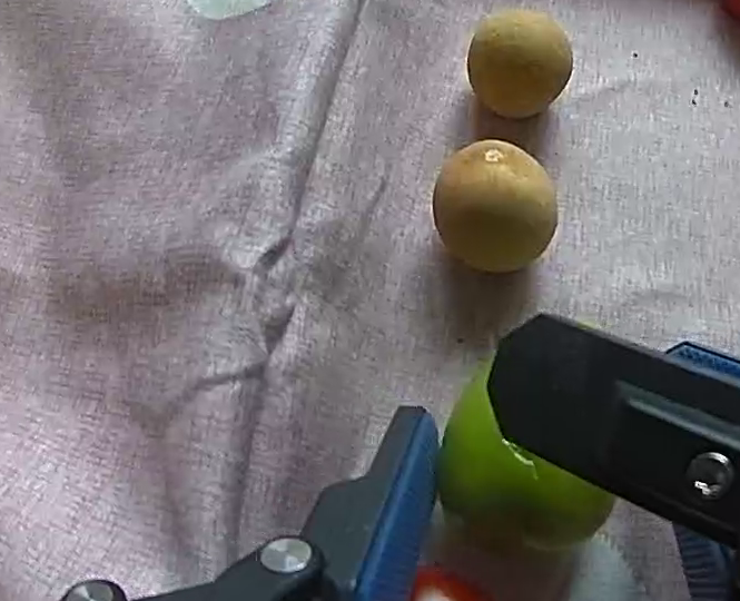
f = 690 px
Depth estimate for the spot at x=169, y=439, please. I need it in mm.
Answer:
I'd say 109 mm.
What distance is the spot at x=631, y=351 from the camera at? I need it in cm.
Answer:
7.7 cm or so.
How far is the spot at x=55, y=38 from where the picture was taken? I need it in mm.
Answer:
I'd estimate 166 mm.
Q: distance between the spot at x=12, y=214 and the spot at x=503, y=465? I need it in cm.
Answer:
It comes to 12.8 cm.
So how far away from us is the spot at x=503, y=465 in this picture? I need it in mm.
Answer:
Roughly 102 mm from the viewpoint.
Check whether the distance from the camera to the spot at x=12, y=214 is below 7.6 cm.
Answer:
no
